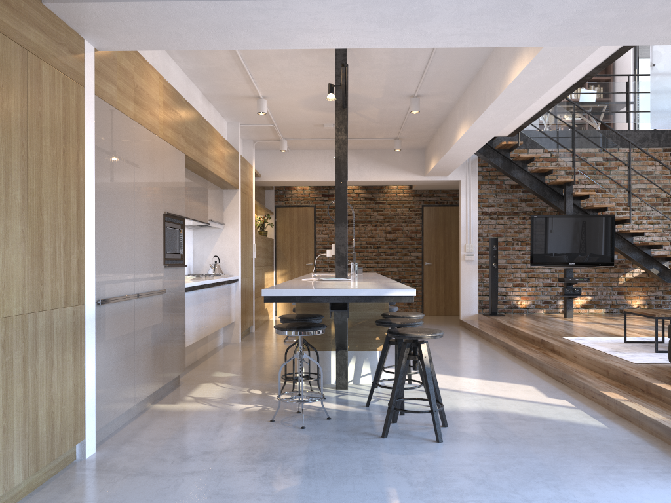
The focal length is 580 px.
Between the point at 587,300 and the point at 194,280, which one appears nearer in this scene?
the point at 194,280

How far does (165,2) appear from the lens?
2680 mm

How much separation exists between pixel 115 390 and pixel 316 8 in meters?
2.46

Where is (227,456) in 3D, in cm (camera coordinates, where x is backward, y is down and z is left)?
(-314, 106, 59)

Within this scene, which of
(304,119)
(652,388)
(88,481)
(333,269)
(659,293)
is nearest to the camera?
(88,481)

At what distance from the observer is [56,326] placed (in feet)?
9.20

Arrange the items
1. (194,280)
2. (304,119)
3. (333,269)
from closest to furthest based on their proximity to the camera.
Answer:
(194,280), (304,119), (333,269)

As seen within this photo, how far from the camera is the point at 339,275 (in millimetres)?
4779

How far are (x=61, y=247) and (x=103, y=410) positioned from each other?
41.4 inches

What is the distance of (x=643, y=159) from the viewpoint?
9332mm

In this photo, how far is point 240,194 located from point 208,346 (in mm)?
2121

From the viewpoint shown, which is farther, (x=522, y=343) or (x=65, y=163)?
(x=522, y=343)

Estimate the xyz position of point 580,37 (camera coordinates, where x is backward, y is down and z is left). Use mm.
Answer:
(-3104, -1194, -1308)

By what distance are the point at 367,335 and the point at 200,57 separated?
9.35 feet

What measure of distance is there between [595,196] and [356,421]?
716cm

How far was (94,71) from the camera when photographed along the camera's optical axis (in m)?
3.23

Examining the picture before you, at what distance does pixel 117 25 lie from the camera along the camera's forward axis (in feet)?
9.62

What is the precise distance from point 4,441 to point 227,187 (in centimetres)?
523

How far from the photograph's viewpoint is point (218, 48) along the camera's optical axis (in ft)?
10.7

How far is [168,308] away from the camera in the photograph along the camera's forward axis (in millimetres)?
4563

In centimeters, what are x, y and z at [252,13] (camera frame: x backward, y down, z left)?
(-280, -119, 40)

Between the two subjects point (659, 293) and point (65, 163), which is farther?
point (659, 293)

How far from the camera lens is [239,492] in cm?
265
